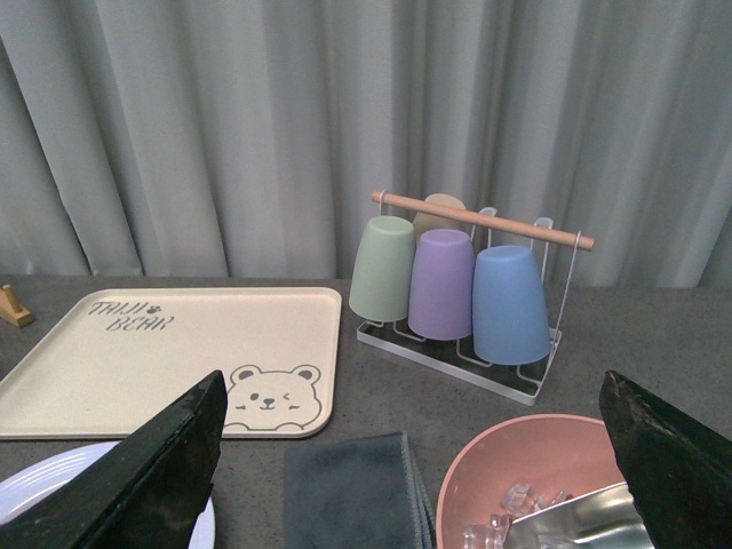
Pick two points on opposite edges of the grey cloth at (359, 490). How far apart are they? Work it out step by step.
True span ≈ 12.1 cm
Endpoints: (285, 490), (424, 490)
Span in the image = 424 − 285 = 139 px
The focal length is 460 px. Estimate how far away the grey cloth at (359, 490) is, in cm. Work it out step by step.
Depth = focal length × true span ÷ span in the image = 460 × 12.1 ÷ 139 = 40.0 cm
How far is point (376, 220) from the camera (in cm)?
51.6
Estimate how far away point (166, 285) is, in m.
0.72
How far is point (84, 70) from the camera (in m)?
0.60
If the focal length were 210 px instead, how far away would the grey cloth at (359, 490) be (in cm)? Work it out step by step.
Depth = focal length × true span ÷ span in the image = 210 × 12.1 ÷ 139 = 18.3 cm
